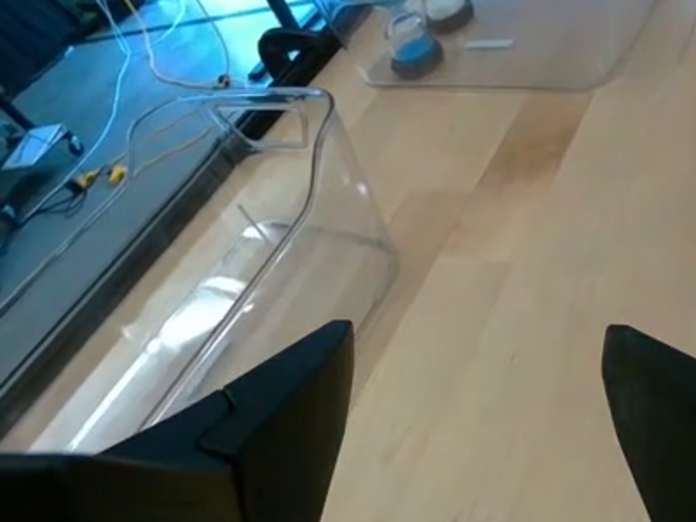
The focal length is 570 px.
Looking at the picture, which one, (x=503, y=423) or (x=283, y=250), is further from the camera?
(x=283, y=250)

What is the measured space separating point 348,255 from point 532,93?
0.580ft

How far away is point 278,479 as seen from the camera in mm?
71

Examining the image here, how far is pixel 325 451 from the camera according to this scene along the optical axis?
0.090 meters

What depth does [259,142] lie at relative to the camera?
0.521 m

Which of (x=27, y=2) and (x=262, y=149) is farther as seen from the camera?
(x=27, y=2)

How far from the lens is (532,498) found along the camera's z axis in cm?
21.8

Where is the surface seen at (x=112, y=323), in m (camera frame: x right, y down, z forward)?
(-0.169, 0.045, 0.437)

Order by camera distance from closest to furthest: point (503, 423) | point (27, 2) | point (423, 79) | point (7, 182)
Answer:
point (503, 423) < point (423, 79) < point (7, 182) < point (27, 2)

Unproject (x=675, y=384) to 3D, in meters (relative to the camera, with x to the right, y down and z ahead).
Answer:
(0.046, 0.018, 0.074)

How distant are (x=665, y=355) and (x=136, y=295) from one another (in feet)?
1.371

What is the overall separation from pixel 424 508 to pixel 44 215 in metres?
3.231

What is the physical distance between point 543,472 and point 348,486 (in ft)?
0.293

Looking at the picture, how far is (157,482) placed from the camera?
47mm

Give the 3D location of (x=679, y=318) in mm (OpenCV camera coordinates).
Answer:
(147, 26, 233)

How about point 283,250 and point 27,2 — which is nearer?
point 283,250

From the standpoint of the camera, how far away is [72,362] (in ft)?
1.404

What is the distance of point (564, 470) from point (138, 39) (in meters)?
4.876

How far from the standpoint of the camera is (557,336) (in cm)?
25.7

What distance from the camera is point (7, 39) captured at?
14.494ft

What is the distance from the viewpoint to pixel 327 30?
57.3 centimetres

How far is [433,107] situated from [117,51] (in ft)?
15.253

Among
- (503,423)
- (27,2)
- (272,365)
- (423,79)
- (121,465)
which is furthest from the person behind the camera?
(27,2)
